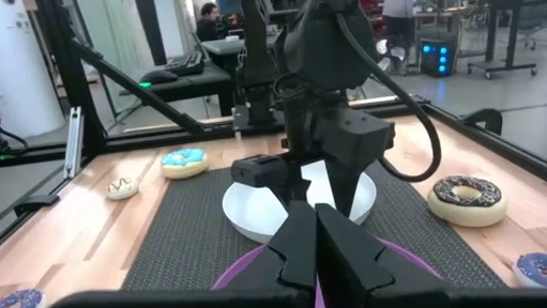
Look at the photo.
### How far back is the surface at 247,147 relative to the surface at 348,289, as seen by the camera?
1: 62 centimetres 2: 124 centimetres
1

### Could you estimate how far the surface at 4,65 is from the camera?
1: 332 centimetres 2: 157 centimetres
1

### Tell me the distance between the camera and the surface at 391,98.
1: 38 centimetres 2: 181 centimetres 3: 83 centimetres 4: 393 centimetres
3

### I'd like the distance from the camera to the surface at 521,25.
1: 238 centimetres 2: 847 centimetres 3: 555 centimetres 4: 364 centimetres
4

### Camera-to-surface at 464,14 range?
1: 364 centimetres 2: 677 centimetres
1

